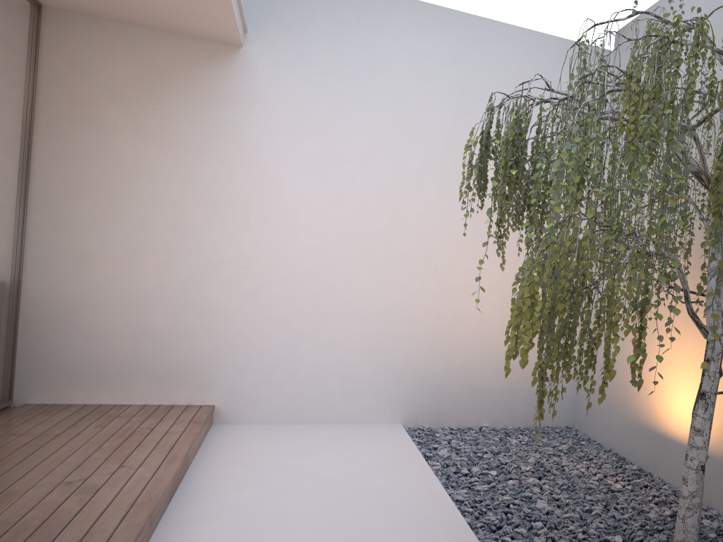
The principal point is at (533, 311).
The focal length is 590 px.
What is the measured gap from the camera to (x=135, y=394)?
396 cm

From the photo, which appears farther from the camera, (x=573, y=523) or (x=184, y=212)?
(x=184, y=212)

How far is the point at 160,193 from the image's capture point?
12.9ft

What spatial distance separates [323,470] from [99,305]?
1.93 metres

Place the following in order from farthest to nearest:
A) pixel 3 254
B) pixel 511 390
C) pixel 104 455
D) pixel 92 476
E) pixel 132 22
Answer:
pixel 511 390, pixel 132 22, pixel 3 254, pixel 104 455, pixel 92 476

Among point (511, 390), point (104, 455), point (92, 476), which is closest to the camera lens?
point (92, 476)

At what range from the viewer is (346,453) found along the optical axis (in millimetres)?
3750

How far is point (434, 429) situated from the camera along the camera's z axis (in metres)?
4.71

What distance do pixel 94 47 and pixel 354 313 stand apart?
2328 mm

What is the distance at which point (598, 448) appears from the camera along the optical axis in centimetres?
450

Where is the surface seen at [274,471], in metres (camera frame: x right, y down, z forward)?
(-1.40, 0.89, 3.31)

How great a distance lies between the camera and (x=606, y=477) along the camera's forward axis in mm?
3875

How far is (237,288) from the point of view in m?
4.13

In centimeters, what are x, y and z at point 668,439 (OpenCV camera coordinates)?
(92, 83, 386)

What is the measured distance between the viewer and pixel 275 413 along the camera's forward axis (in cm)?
428

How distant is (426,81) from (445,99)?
188 millimetres

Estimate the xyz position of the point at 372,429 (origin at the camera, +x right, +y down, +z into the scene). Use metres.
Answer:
(-1.14, 0.87, 4.39)

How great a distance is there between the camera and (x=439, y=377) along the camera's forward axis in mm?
4700

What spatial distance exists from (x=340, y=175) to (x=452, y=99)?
104cm

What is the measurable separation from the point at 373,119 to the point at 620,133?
2.85 meters

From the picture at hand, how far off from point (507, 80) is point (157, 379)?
331 cm

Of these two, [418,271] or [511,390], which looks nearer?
[418,271]

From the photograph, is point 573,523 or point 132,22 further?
point 132,22
